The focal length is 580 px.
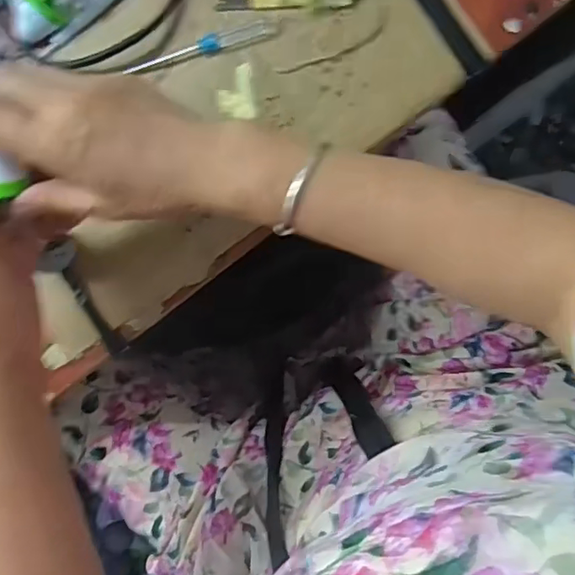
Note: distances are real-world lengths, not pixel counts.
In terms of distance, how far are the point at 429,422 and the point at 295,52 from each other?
27.5cm

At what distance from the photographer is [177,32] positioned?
41.6 centimetres

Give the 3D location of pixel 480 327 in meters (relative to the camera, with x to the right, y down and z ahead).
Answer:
(0.149, 0.031, 0.441)

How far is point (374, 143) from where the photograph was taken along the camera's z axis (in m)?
0.398

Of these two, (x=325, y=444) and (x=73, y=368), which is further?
(x=325, y=444)

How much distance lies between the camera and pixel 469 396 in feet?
1.351

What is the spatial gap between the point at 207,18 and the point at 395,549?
0.366 metres

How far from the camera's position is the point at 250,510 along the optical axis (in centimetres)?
47.0

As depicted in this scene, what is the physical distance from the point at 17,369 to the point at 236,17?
0.909 feet

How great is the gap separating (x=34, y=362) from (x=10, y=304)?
0.125 feet

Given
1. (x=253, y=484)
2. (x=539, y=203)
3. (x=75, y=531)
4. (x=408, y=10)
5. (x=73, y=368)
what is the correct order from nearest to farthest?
1. (x=539, y=203)
2. (x=75, y=531)
3. (x=408, y=10)
4. (x=73, y=368)
5. (x=253, y=484)

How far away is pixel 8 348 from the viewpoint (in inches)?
13.18

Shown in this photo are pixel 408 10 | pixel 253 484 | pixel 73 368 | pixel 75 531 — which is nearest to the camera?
pixel 75 531

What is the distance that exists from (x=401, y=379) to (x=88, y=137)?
0.321 meters

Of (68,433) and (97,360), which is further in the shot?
(68,433)

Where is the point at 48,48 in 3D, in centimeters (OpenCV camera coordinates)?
(-17.7, -17.7, 43.1)

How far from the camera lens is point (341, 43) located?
1.297ft

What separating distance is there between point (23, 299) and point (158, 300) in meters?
0.097

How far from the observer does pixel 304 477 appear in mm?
467

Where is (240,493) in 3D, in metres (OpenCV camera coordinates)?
(-0.038, 0.166, 0.469)

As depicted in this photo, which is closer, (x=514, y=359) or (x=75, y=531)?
(x=75, y=531)

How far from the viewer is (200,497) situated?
48.0 centimetres

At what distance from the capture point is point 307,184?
11.90 inches
